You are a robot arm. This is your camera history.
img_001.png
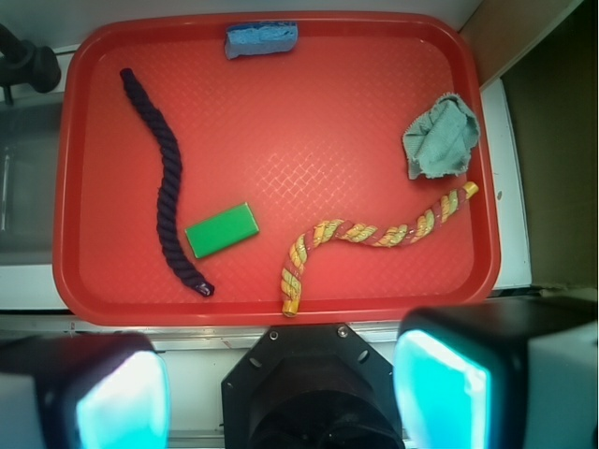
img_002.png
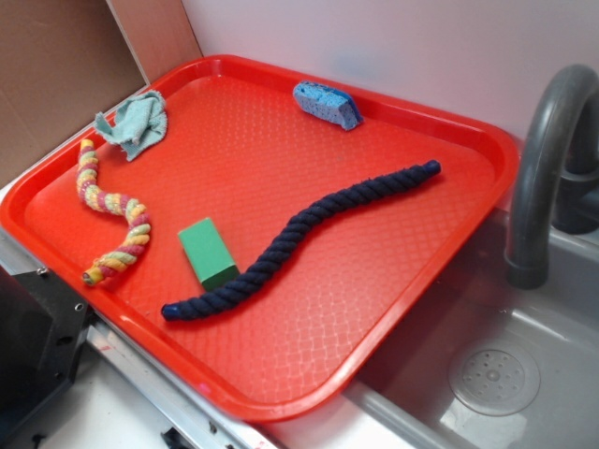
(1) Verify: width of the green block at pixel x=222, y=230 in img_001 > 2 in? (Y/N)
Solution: N.
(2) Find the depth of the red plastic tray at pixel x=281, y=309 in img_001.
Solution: Approx. 10.3 in.
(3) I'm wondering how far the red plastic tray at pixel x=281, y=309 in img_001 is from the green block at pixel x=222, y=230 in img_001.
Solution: Approx. 3.3 in.
